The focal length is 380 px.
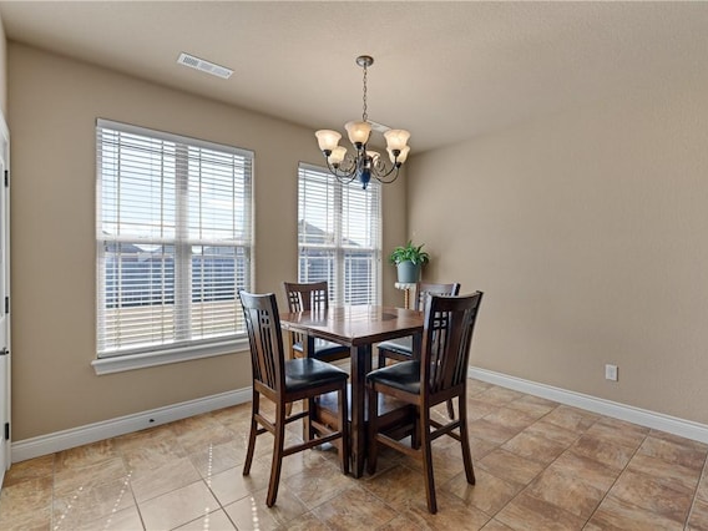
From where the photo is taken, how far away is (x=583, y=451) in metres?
2.58

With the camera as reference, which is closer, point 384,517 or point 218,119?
point 384,517

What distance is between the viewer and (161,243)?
317 centimetres

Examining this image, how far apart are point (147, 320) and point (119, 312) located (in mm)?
210

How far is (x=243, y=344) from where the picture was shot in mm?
3590

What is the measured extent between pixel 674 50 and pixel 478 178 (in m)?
1.98

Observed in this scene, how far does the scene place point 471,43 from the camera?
7.98 feet

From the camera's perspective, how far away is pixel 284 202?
3865 mm

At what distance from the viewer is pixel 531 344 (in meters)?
3.75

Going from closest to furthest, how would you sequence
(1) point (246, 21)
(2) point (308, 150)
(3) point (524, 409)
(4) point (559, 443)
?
(1) point (246, 21), (4) point (559, 443), (3) point (524, 409), (2) point (308, 150)

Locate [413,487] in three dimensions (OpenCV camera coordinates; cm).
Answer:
(35, 129, 219)

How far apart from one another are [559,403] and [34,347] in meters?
4.23

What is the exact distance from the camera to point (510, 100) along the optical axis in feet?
10.8

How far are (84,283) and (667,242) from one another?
4.44m

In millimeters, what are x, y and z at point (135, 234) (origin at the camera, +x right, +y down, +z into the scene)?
(-1709, -240, 3054)

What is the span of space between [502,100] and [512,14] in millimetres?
1202

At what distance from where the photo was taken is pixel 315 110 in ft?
11.8

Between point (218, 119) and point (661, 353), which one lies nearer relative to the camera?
point (661, 353)

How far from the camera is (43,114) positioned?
2.67 m

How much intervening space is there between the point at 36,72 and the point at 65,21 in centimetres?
50

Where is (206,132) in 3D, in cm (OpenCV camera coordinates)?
(-129, -117, 339)

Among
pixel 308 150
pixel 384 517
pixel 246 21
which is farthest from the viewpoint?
pixel 308 150

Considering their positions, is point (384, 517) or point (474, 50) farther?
point (474, 50)
